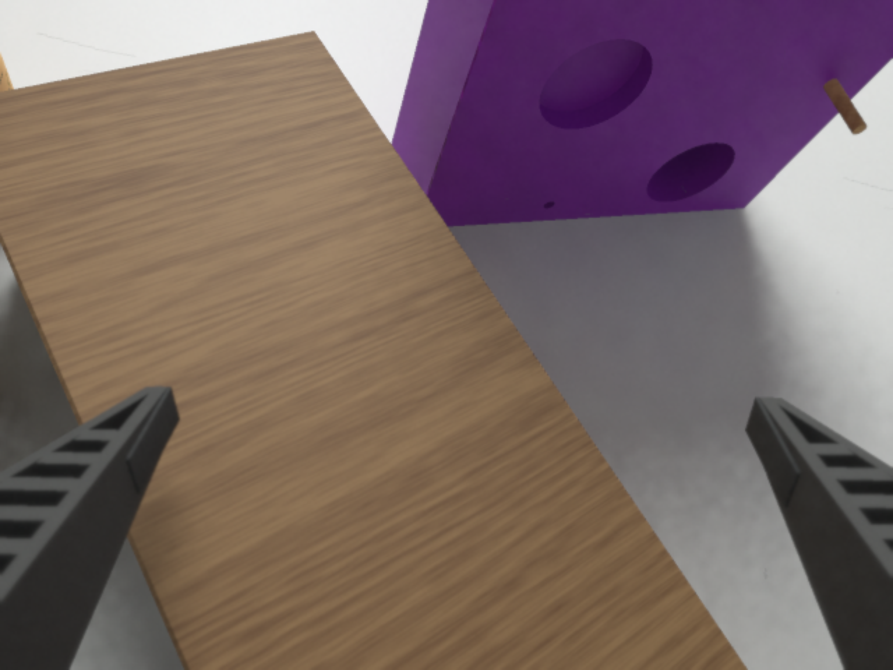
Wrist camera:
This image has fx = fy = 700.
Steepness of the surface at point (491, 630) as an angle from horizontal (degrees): 0 degrees
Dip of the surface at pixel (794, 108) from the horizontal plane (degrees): 90 degrees
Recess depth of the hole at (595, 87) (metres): 0.008 m
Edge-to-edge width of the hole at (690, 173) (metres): 0.034 m
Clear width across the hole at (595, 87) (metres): 0.035 m
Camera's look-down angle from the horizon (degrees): 58 degrees
